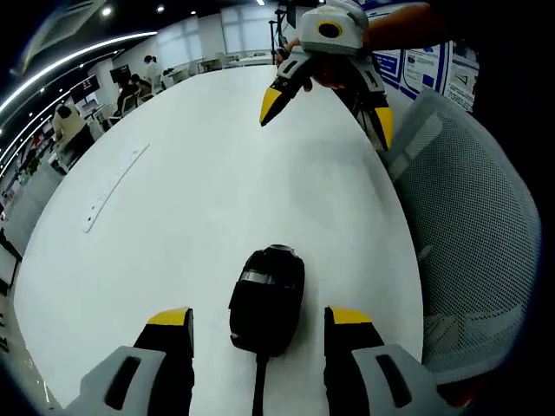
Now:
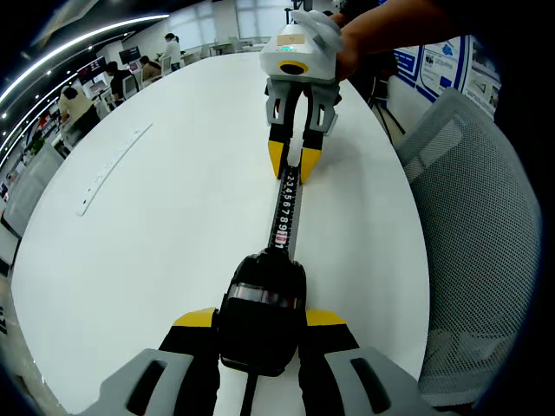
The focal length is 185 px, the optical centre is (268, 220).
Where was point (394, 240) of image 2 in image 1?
[381, 235]
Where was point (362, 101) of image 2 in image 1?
[346, 111]
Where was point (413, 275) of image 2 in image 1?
[403, 265]
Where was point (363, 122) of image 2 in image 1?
[349, 130]
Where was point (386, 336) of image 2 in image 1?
[382, 322]
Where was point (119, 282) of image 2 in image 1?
[130, 291]
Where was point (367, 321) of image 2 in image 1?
[362, 309]
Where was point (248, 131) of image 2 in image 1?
[242, 146]
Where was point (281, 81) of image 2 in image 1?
moved
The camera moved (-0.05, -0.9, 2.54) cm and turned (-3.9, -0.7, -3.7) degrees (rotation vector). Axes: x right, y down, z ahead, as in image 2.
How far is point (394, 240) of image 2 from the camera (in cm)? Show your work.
Same point in image 1: (381, 235)
Lens distortion: too large to triangulate
Depth ≈ 18.8 cm
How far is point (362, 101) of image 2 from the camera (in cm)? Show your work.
Same point in image 1: (346, 111)
Lens distortion: too large to triangulate
Depth ≈ 41.1 cm
